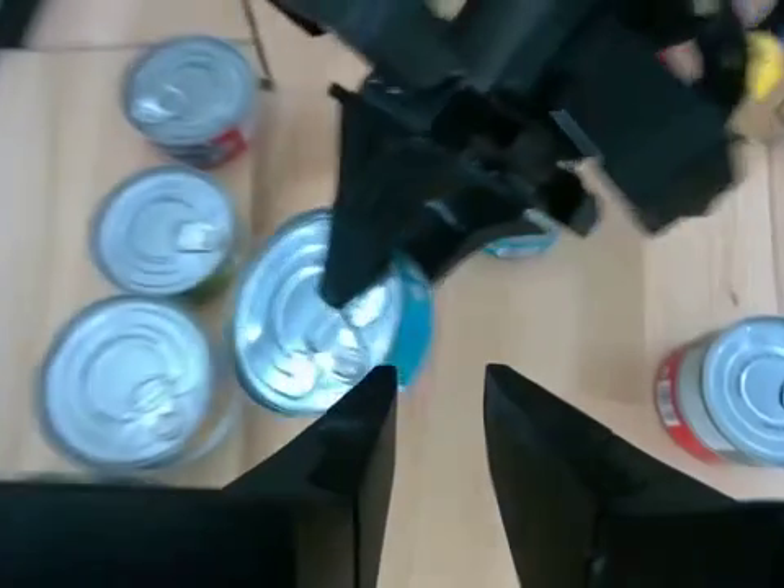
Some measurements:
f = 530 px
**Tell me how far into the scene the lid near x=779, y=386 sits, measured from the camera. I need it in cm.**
29.8 cm or so.

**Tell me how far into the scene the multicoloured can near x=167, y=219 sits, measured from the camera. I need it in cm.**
31.2 cm or so.

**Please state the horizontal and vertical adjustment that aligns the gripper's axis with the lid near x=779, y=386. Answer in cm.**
You'd move 21.5 cm to the right and 9.4 cm down.

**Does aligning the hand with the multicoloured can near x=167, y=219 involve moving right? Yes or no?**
No.

